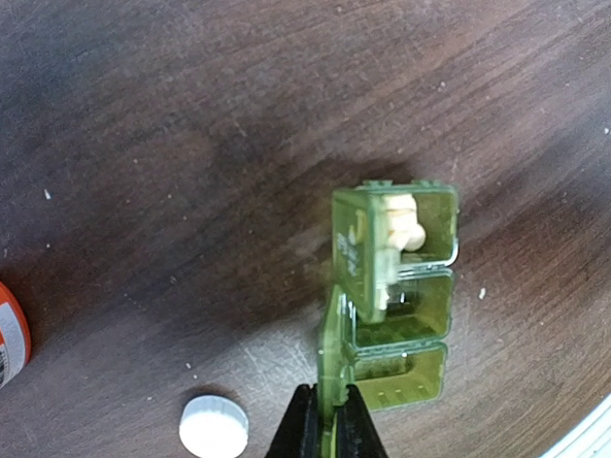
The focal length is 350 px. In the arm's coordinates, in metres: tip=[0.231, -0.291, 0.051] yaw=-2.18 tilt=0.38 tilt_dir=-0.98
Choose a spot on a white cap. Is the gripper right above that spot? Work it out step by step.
White cap: pixel (214, 422)
Spot straight below the gripper: (311, 342)
Error right in the image ~ -0.042 m
Error up in the image ~ -0.031 m
Image right, in the arm's axes = (cos(yaw), sin(yaw)) = (cos(-2.18), sin(-2.18)) = (-0.572, -0.820)
Image up, in the arm's axes = (-sin(yaw), cos(yaw)) = (0.820, -0.572)
Move = error right * image right + error up * image up = -0.042 * (-0.572, -0.820) + (-0.031) * (0.820, -0.572) = (-0.001, 0.052) m
Target = tip + move = (0.231, -0.291) + (-0.001, 0.052) = (0.230, -0.239) m
Distance to move = sqrt((-0.001)**2 + 0.052**2) = 0.052 m
Lined up (within 0.02 m)? 0.052 >= 0.02, so no
